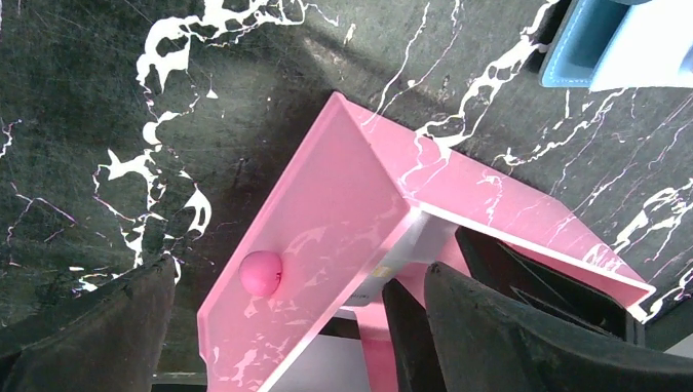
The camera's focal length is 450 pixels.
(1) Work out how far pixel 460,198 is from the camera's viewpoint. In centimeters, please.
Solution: Pixel 460,198 sits about 16.4 centimeters away.
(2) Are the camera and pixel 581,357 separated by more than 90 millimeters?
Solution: No.
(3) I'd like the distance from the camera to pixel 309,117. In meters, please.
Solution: Approximately 0.186 meters.
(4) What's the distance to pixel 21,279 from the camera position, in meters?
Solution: Close to 0.189 meters.
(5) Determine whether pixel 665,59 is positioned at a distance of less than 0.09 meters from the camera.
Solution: No.
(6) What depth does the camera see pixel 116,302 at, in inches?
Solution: Estimated at 3.9 inches.
